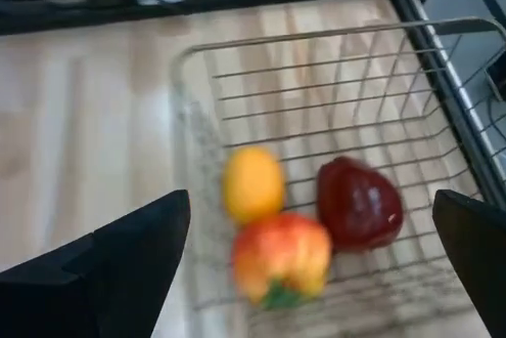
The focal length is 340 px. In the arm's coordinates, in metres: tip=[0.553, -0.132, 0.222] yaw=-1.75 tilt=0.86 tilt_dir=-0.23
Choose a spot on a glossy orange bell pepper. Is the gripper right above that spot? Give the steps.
Glossy orange bell pepper: pixel (282, 246)
Where the gripper would land: (294, 275)
Offset right in the picture ≈ -0.010 m
Offset up in the picture ≈ 0.020 m
Picture right, in the arm's axes = (cos(yaw), sin(yaw)) = (cos(-1.75), sin(-1.75)) = (-0.178, -0.984)
Picture up, in the arm's axes = (-sin(yaw), cos(yaw)) = (0.984, -0.178)
Move = offset right × picture right + offset up × picture up = -0.010 × (-0.178, -0.984) + 0.020 × (0.984, -0.178) = (0.021, 0.006) m
Target = tip + move = (0.553, -0.132) + (0.021, 0.006) = (0.574, -0.126) m
Distance to move = √(0.021² + 0.006²) = 0.022 m
Lined up (within 0.02 m)? 0.022 ≥ 0.02, so no
